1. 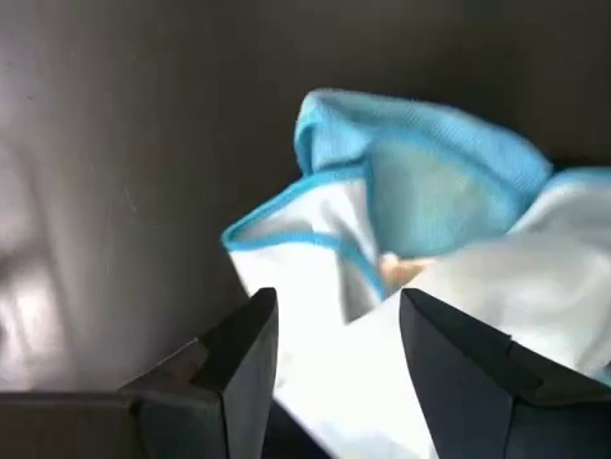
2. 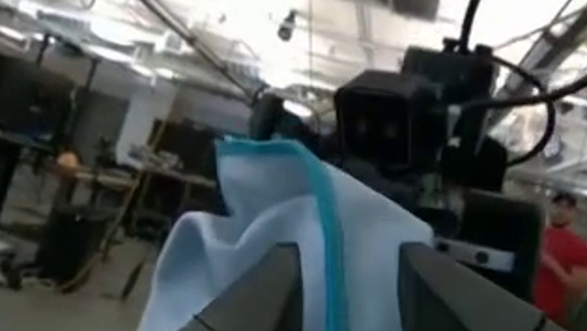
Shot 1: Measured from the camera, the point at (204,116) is 21.9 centimeters away.
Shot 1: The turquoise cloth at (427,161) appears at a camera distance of 19.3 centimeters.
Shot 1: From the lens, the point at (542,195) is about 18.4 centimeters away.
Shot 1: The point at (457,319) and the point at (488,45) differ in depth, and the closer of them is the point at (457,319).
